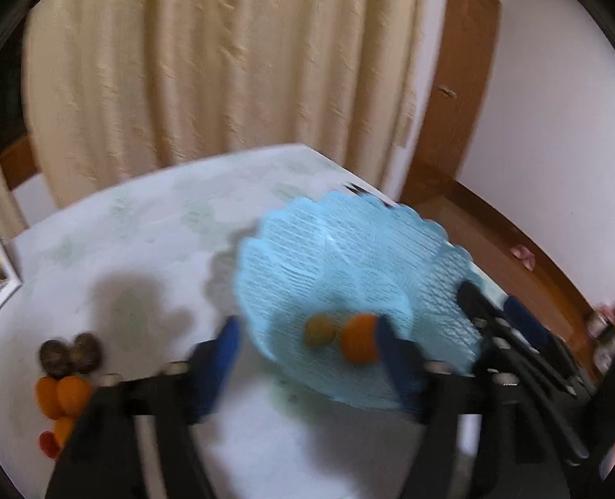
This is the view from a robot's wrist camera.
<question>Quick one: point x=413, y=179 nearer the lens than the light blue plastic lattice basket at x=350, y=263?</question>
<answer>no</answer>
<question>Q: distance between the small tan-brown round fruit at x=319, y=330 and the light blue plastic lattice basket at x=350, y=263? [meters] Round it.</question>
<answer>0.10 meters</answer>
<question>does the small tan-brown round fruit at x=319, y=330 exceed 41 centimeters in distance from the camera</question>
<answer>no</answer>
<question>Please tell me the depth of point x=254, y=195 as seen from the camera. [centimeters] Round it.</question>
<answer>35 centimeters</answer>
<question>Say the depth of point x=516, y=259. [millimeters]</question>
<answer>1600 millimeters</answer>
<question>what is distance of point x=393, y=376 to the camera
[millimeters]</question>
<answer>85 millimeters</answer>
